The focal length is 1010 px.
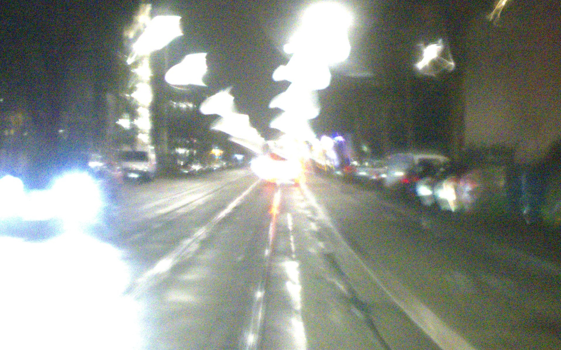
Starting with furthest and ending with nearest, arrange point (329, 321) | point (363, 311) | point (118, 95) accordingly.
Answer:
point (118, 95) → point (363, 311) → point (329, 321)

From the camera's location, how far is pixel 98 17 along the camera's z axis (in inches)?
1595

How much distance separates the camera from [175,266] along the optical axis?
1348cm

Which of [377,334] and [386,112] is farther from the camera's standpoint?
[386,112]

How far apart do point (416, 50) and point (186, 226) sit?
19.3m

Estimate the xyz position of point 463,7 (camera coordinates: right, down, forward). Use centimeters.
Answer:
(705, -640, 3877)

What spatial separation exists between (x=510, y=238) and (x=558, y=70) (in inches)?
1429

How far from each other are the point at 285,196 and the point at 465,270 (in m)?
45.8

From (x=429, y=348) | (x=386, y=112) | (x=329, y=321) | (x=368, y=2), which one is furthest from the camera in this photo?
(x=386, y=112)

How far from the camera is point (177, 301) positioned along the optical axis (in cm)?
1039

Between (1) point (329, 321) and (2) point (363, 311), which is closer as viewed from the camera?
(1) point (329, 321)

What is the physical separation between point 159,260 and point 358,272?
291 centimetres

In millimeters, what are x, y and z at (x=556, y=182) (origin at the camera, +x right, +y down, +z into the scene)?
(6654, 185, 24325)

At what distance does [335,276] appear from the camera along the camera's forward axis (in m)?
13.0

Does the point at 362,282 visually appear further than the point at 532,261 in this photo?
No

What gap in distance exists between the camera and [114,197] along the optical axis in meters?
21.0

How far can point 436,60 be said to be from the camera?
38431 millimetres

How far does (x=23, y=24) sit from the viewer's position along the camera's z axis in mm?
40422

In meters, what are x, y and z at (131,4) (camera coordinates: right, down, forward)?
(-5.69, -6.48, 38.41)

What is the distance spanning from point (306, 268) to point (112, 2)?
1105 inches

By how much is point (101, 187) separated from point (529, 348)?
46.0 feet

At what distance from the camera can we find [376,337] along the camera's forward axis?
859cm

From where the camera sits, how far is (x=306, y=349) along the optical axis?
7939 millimetres
